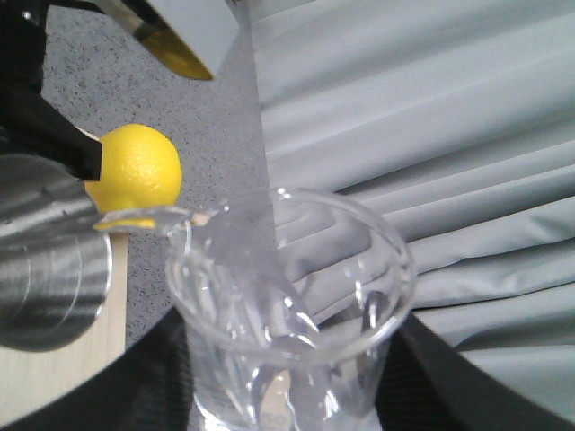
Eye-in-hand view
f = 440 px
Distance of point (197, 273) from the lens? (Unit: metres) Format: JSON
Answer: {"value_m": 0.112}
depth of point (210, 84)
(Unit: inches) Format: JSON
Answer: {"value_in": 23.6}
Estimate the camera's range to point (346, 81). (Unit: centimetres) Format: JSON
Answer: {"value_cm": 73.0}
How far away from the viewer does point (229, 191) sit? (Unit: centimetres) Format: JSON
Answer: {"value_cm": 56.9}
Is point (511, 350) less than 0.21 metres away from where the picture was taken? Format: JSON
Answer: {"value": false}
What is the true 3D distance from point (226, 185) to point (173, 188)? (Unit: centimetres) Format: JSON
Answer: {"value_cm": 25.5}
